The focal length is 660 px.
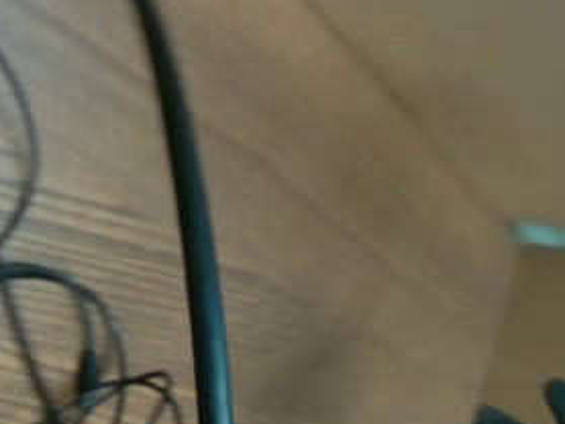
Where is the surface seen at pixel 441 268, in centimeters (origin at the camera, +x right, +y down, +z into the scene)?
(21.3, 7.7, 91.9)

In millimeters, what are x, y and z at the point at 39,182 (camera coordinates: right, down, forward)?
(-164, -20, 436)

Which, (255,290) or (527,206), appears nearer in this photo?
(255,290)

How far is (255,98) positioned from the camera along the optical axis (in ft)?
1.953

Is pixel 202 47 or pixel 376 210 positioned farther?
pixel 376 210

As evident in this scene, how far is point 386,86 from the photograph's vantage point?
2.493 feet

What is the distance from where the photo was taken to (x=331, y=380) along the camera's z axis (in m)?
0.736

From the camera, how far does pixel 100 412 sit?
49.2 centimetres

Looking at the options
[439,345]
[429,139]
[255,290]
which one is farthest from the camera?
[439,345]

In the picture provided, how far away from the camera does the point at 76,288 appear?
1.524 feet

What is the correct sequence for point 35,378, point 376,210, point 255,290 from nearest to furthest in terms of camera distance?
1. point 35,378
2. point 255,290
3. point 376,210

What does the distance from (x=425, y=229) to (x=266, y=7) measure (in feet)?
1.297

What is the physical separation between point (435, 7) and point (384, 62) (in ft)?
0.382

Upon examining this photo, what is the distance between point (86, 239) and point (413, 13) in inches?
13.99

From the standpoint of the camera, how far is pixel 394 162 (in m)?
0.794

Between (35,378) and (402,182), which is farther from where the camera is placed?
(402,182)

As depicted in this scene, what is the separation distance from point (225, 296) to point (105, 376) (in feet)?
0.453

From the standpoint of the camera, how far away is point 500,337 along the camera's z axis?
1094 millimetres

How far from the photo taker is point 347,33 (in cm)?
67.9

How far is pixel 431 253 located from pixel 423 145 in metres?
0.146

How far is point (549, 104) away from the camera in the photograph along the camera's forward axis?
0.697 metres

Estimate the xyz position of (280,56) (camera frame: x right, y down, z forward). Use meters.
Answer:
(-0.004, -0.141, 0.615)

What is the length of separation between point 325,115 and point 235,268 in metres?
0.188
